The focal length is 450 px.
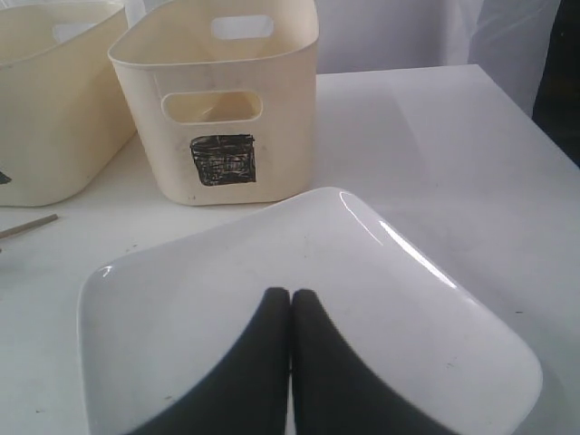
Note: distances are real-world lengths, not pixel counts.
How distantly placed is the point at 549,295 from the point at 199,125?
286mm

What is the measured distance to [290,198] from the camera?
42.7cm

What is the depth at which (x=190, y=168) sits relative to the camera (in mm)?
385

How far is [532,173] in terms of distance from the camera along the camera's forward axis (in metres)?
0.448

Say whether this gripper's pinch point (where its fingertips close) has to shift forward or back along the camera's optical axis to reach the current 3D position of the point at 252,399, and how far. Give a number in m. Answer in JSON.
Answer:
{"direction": "back", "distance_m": 0.054}

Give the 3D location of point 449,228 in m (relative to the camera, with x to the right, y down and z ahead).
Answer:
(0.138, 0.026, 0.384)

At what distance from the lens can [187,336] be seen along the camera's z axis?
0.304m

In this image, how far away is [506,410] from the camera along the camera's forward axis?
0.821ft

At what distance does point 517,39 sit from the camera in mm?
694

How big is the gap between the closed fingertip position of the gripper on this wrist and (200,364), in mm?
190

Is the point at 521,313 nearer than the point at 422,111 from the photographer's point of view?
Yes

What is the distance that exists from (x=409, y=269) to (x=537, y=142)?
268 mm

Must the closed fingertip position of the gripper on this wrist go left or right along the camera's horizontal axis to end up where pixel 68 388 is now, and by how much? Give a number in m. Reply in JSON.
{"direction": "left", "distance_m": 0.136}

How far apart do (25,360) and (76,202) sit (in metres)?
0.182

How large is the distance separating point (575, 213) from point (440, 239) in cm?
12.7

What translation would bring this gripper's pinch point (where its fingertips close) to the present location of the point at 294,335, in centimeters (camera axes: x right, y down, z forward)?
(0.2, -0.3, -2.6)

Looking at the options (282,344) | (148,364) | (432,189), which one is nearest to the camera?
(282,344)

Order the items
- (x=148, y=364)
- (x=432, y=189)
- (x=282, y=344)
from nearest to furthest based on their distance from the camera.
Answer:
(x=282, y=344) < (x=148, y=364) < (x=432, y=189)

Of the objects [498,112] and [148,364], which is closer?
[148,364]

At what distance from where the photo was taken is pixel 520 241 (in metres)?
0.368

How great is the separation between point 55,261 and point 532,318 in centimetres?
36.7

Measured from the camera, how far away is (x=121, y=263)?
351 mm

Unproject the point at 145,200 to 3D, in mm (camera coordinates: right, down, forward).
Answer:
(-141, 2, 441)

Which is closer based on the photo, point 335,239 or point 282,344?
point 282,344

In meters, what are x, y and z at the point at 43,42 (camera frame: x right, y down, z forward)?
(-0.280, -0.179, 0.514)

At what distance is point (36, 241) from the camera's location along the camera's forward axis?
398mm

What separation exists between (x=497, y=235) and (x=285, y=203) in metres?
0.181
